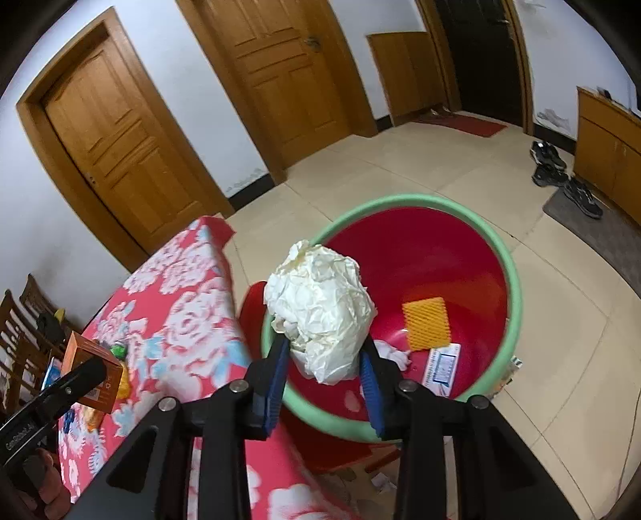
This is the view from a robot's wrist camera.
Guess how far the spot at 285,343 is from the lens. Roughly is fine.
Approx. 0.1 meters.
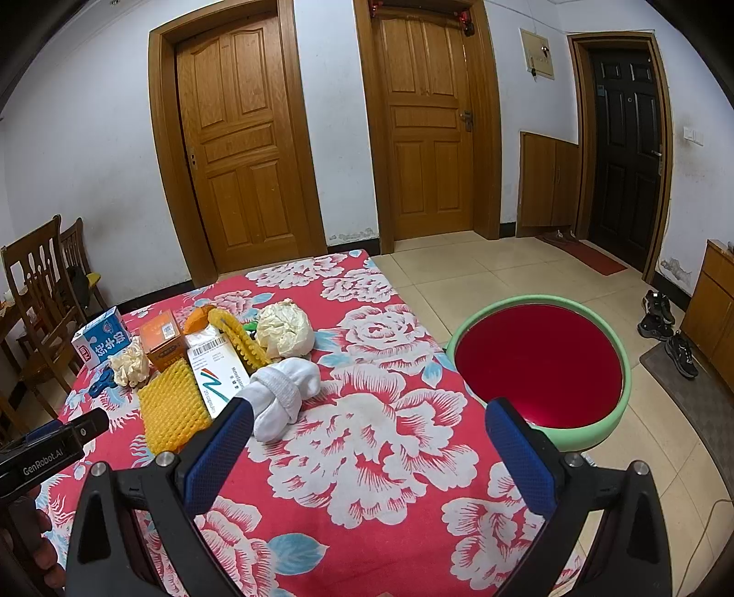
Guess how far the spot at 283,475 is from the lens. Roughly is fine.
Approx. 0.2 meters.
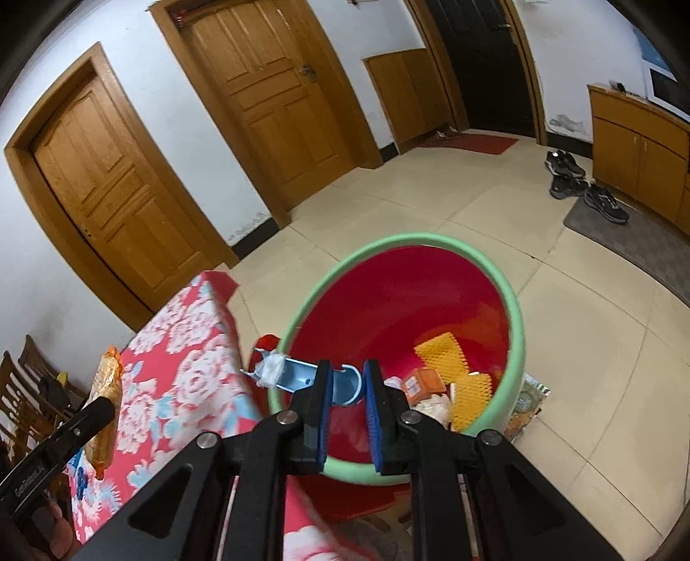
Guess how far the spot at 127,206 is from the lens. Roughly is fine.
Approx. 1.3 meters.
